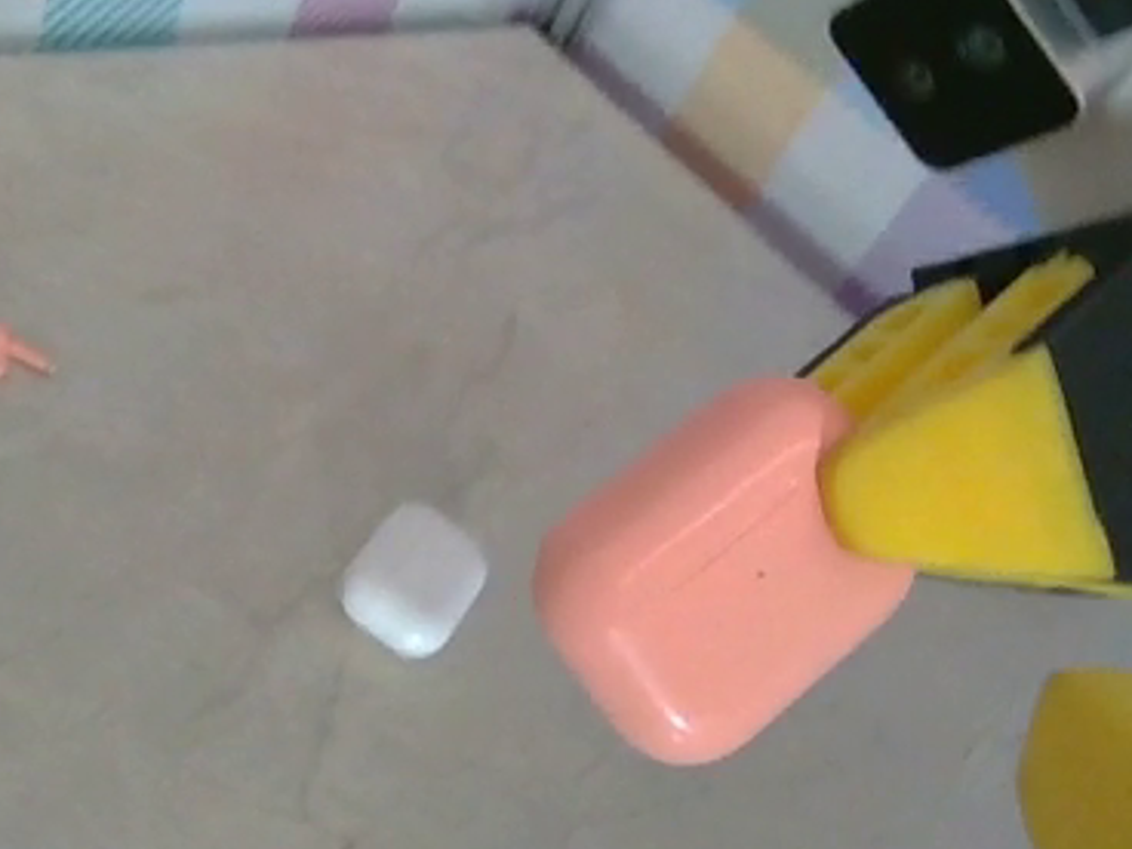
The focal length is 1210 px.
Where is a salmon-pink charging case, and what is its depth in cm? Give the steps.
Pixel: (702, 595)
Opposite edges: (584, 685), (819, 500)
Apparent size = sqrt((819 - 584)^2 + (685 - 500)^2) = 299 px
Actual size: about 4.6 cm
Depth = focal length * actual size / apparent size = 1210 * 4.6 / 299 = 18.6 cm
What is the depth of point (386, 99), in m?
0.732
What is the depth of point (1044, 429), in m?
0.176
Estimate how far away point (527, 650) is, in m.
0.457
